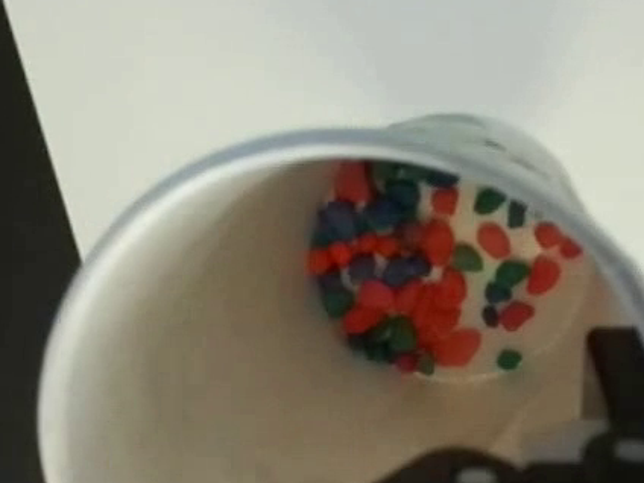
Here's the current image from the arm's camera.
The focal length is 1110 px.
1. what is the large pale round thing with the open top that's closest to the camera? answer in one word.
cup
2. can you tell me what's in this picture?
it's a close view into a pale, round, open container with lots of small red, green and dark blue pieces visible at the far end, on a whitish surface with dark gripper parts at the lower right.
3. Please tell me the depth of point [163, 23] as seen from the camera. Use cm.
About 36.2 cm.
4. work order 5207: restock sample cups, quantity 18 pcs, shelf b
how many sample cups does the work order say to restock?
the work order says to restock 18 pcs.
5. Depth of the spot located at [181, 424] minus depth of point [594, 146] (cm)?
About -14.3 cm.
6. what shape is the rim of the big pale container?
the rim is round.
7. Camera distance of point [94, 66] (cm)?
About 37.2 cm.
